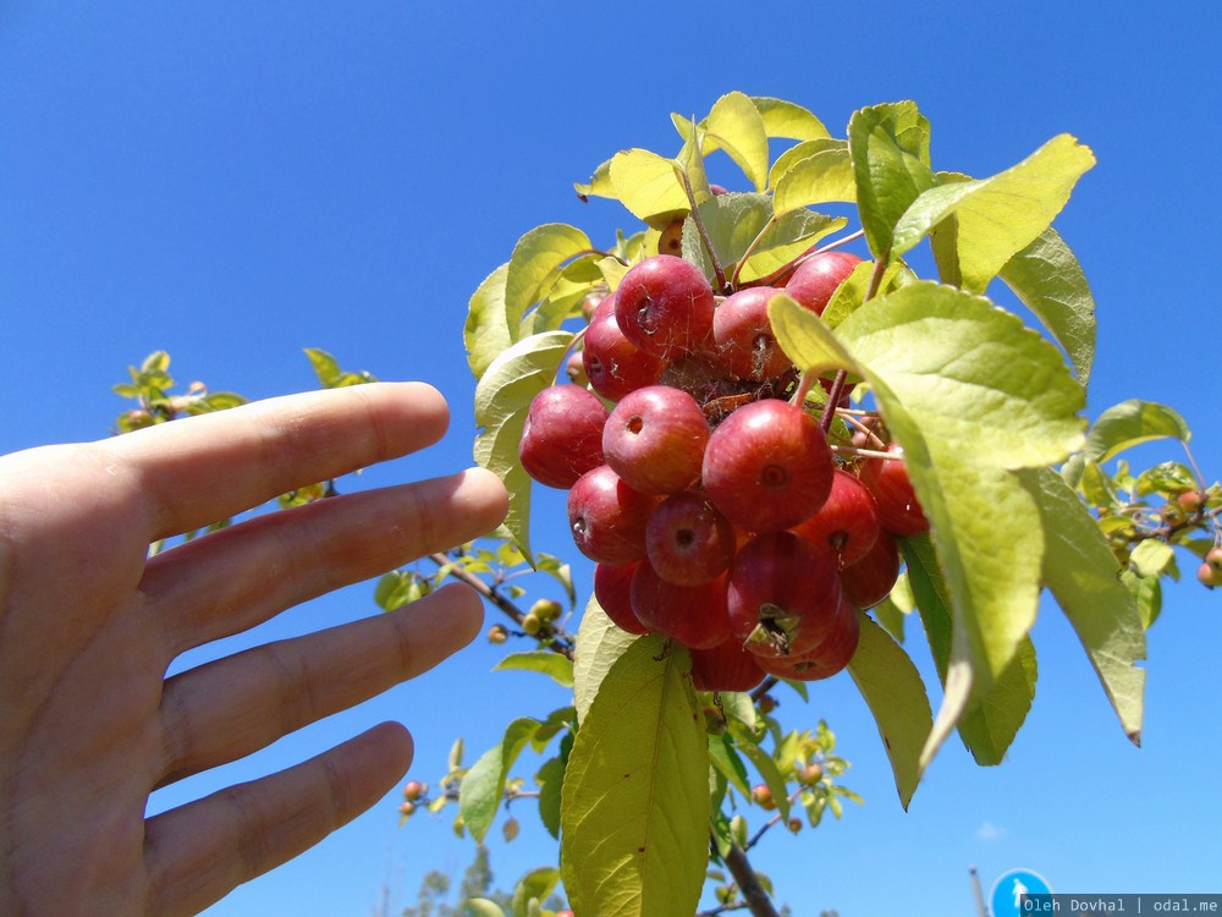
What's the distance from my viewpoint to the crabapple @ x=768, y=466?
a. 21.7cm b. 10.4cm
a. 21.7cm
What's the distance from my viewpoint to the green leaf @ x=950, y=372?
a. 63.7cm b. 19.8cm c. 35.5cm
b. 19.8cm
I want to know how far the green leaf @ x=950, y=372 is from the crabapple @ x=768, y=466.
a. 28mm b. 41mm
b. 41mm
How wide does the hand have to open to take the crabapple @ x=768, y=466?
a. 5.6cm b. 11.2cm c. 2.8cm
c. 2.8cm
